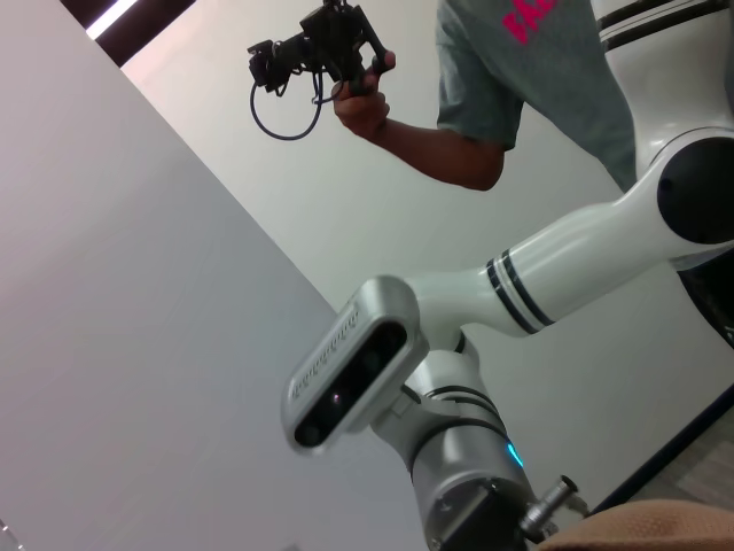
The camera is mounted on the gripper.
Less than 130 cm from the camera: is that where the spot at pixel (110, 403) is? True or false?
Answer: True.
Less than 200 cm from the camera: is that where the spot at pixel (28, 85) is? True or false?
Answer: True.
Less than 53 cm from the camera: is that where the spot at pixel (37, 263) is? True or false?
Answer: False.
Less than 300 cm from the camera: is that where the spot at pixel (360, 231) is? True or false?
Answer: True.
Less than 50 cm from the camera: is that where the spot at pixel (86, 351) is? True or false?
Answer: False.
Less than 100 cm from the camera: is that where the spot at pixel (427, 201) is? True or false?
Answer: False.
